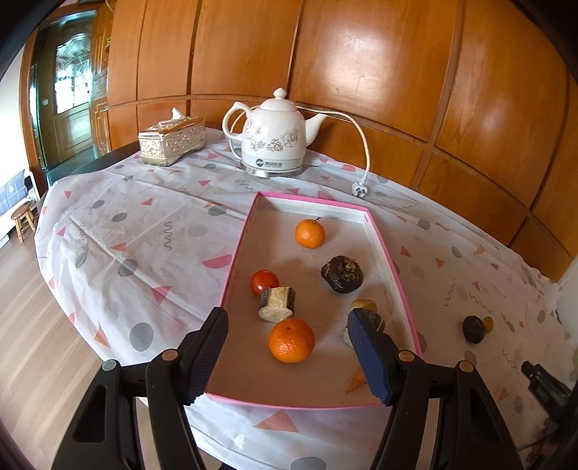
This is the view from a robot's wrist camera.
A string stretched from the surface at 283,75 to the tomato near 264,282 would measure 54.2 centimeters.
The surface at 316,249 appears at a camera distance of 29.7 centimeters.
The dark fruit near 341,274 has a depth from the camera of 23.7 centimeters.
Of the white cloth near 152,231 and the tomato near 264,282, the lower depth value goes to the tomato.
Looking at the surface at 288,290 and the white kettle near 273,144, the camera sits closer to the surface at 288,290.
The distance from the white kettle near 273,144 to the pink tray near 235,264 is 29.2 centimeters.
